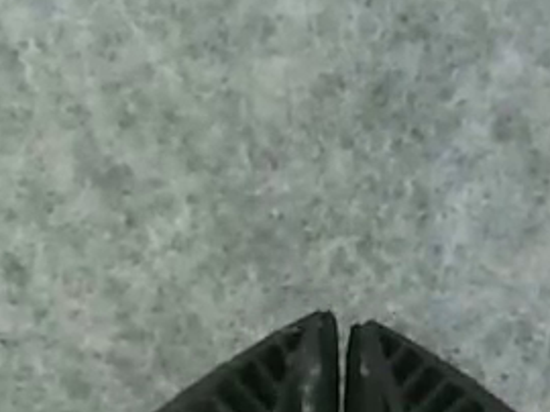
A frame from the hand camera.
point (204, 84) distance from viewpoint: 5.0 inches
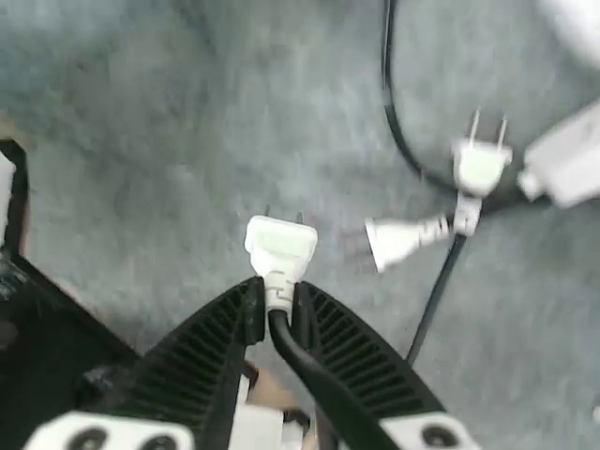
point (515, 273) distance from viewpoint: 8.9 inches
